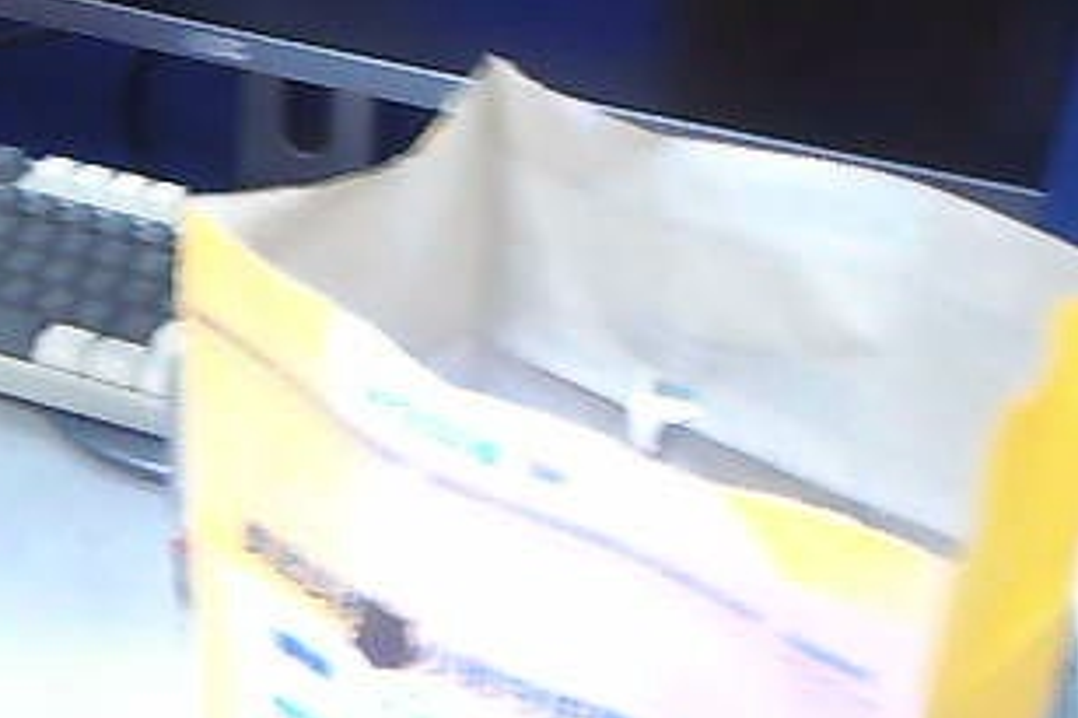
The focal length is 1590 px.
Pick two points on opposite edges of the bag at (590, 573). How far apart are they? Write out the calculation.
Physical size ≈ 17.2 cm
Edge pixels: (179, 456), (1044, 702)
Size in pixels = sqrt((1044 - 179)^2 + (702 - 456)^2) = 899 px
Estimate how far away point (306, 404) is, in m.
0.281
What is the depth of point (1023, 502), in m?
0.258
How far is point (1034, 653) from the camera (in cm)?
29.2
